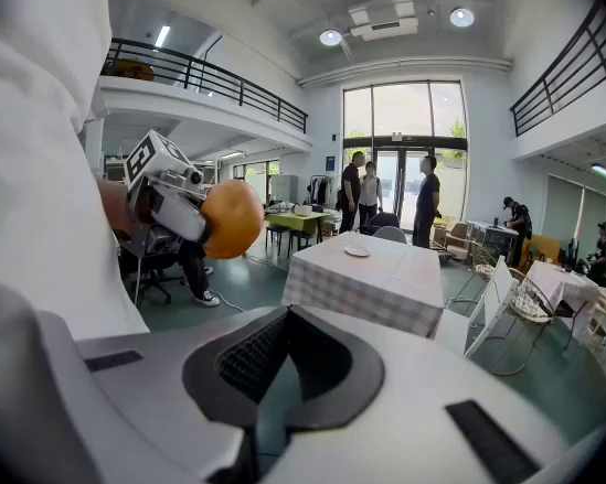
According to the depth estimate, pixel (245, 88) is 2.75 meters from the camera.
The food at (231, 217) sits 0.15 meters from the camera.
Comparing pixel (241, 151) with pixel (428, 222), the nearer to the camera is pixel (428, 222).
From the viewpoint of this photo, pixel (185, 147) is 3.98 meters away.
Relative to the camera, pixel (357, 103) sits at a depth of 3.98 meters.
